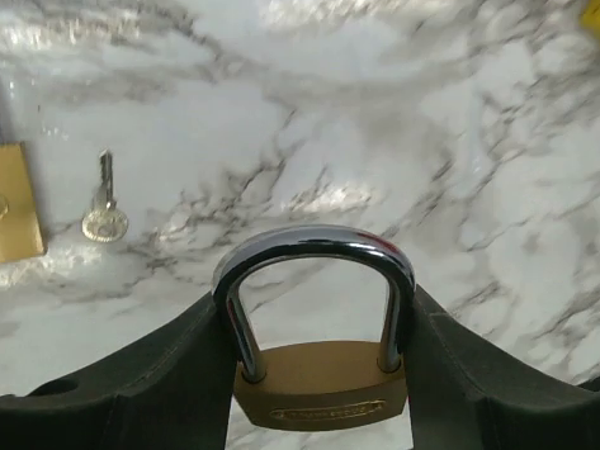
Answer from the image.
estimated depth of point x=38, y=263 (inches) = 9.6
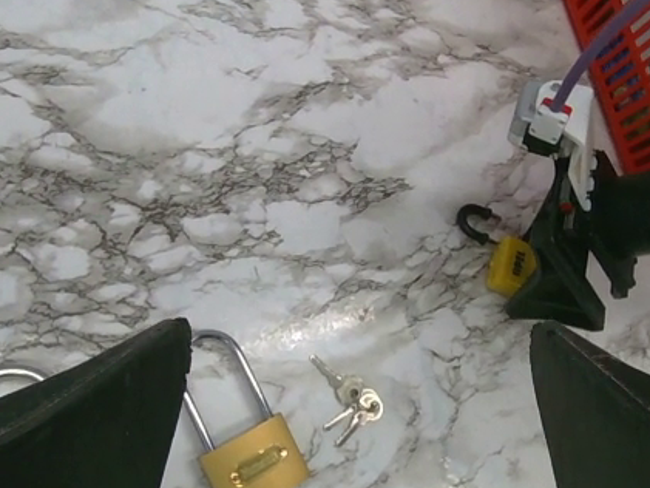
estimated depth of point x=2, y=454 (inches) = 3.2
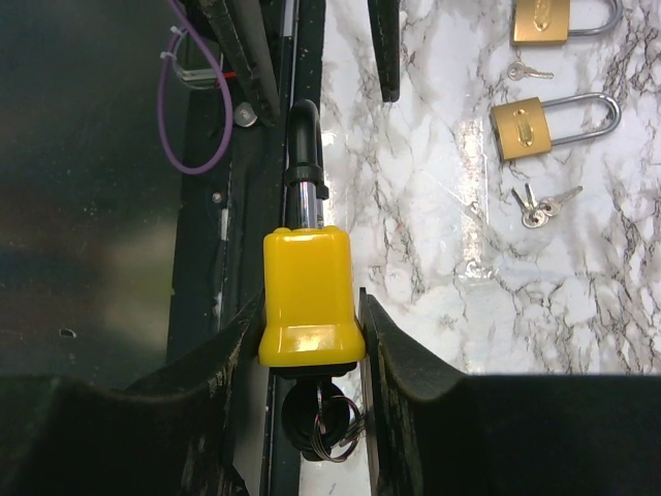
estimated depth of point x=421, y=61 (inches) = 17.2
